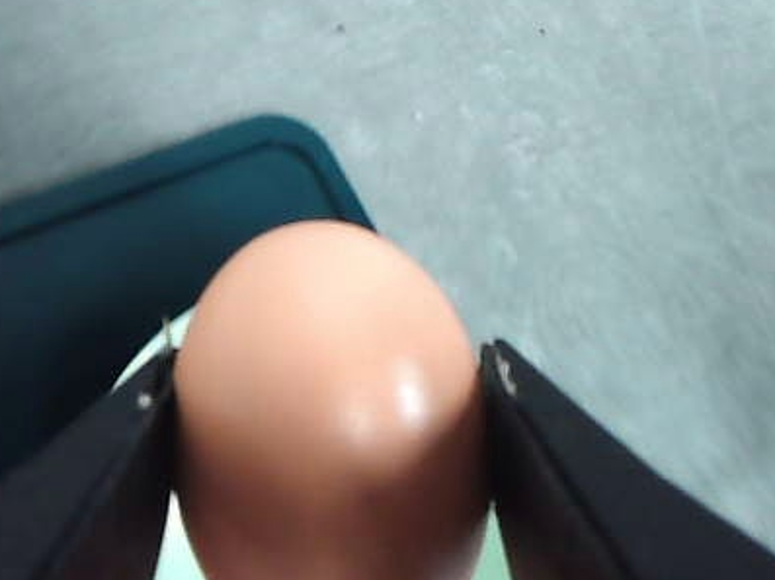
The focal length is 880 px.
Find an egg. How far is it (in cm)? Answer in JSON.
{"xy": [334, 463], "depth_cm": 9.9}
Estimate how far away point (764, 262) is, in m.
0.42
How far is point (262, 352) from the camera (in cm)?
10.3
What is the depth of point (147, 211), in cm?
34.6
